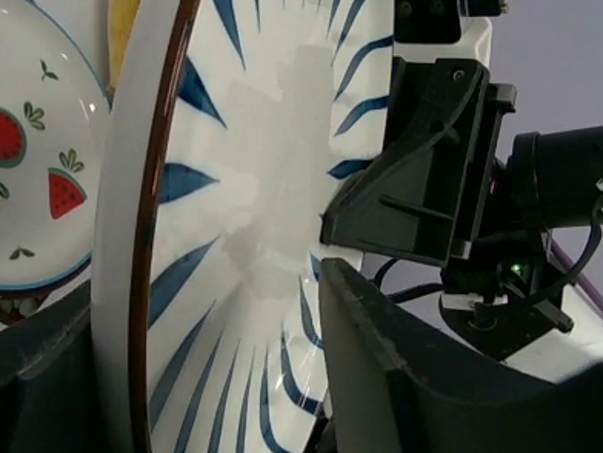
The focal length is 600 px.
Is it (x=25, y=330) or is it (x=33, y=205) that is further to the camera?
(x=33, y=205)

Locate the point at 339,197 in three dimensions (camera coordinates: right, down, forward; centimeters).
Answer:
(1.5, -1.2, 24.2)

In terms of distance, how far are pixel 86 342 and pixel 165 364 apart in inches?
1.33

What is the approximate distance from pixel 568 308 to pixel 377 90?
0.753 ft

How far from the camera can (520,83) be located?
68.4cm

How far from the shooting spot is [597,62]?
645mm

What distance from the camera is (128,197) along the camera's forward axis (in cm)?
9.0

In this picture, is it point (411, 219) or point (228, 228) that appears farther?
point (411, 219)

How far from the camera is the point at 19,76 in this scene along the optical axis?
397 mm

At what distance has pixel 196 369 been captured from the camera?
0.475 feet

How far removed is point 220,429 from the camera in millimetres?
163

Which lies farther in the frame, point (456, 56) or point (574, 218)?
point (574, 218)

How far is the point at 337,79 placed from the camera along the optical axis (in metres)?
0.216

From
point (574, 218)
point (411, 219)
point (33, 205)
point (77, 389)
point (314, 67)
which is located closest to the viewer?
point (77, 389)

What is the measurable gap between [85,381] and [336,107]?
0.152 meters

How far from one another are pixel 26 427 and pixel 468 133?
0.253 meters

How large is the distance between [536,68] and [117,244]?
670 millimetres

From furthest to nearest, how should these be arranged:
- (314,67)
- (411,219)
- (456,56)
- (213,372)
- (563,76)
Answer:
(563,76)
(456,56)
(411,219)
(314,67)
(213,372)

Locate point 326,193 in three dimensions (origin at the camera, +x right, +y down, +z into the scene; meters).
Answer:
(0.009, -0.013, 0.232)

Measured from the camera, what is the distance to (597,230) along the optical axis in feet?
1.166

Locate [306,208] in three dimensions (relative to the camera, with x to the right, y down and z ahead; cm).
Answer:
(0.2, -0.6, 21.6)

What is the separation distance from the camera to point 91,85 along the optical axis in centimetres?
44.4

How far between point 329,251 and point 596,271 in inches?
22.67
